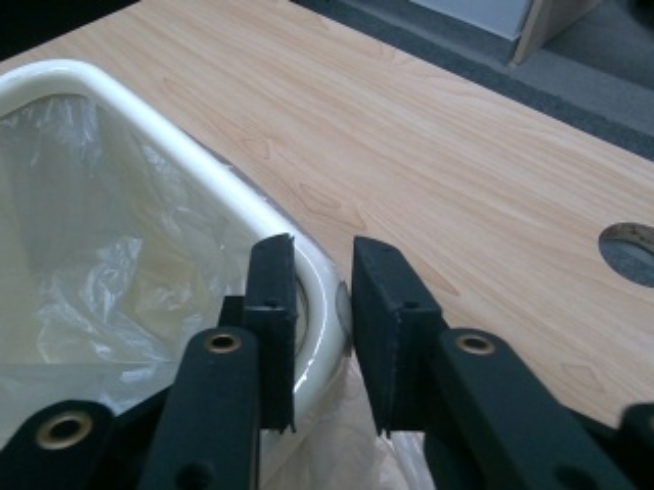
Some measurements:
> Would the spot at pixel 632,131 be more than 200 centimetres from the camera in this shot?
no
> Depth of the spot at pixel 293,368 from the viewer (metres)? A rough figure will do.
Estimated at 0.08 metres.
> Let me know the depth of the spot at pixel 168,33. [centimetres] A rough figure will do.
That's 45 centimetres.
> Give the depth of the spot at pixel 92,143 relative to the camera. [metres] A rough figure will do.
The spot at pixel 92,143 sits about 0.17 metres away.
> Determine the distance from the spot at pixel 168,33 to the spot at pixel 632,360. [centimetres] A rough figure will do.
About 48 centimetres apart.
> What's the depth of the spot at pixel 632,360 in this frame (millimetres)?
About 250 millimetres from the camera.
